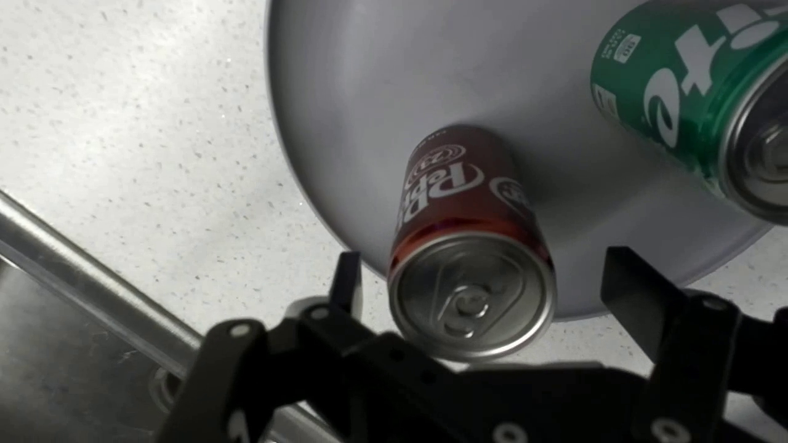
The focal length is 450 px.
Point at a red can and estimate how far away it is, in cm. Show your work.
Position in the image: (465, 191)
Opposite edges: (391, 249), (543, 235)
Apparent span = √((543 - 391)² + (249 - 235)²) = 153 px
Physical span ≈ 4.8 cm
Distance from the camera = focal length · physical span / apparent span = 450 · 4.8 / 153 = 14.1 cm
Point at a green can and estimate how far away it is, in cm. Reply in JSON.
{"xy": [676, 87], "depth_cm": 13.6}
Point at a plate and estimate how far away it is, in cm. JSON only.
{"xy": [364, 74], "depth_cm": 21.6}
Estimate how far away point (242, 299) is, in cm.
28.8
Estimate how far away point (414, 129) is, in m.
0.227
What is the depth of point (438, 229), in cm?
13.8
